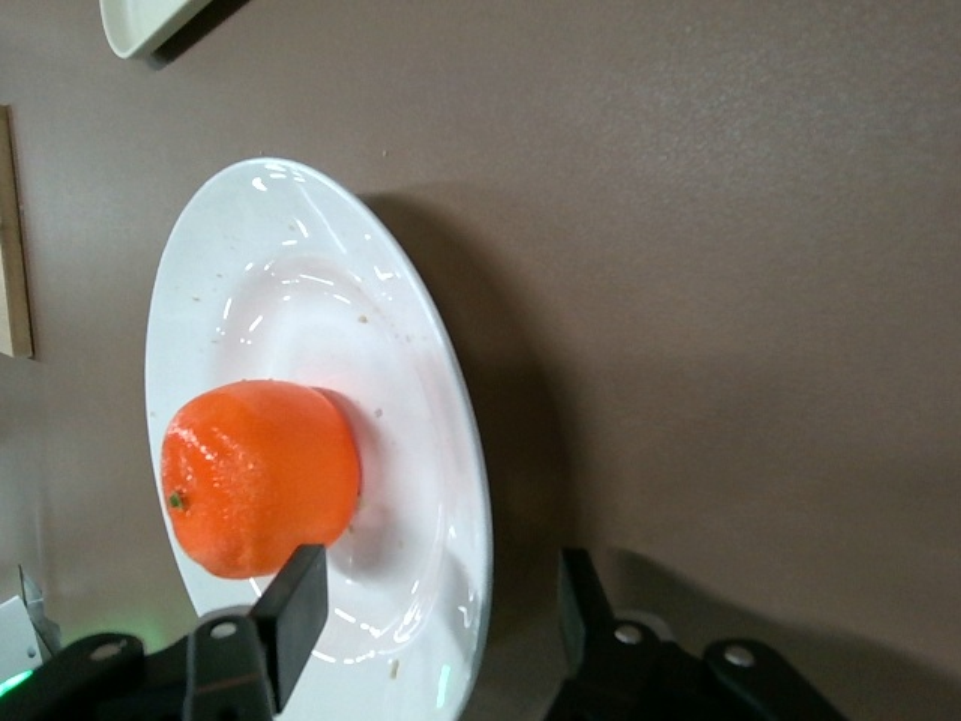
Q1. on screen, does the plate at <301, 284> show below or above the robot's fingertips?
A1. Above.

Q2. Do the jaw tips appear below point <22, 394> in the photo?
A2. Yes.

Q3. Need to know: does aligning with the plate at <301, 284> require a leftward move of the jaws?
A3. Yes.

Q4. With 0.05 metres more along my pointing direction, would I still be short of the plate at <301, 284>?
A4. Yes.

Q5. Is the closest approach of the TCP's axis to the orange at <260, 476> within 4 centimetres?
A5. No.

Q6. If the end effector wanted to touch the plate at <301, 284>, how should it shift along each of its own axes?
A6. 0.062 metres left, then 0.083 metres up, then 0.079 metres forward.

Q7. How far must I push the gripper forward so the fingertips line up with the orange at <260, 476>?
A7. Approximately 0.030 metres.

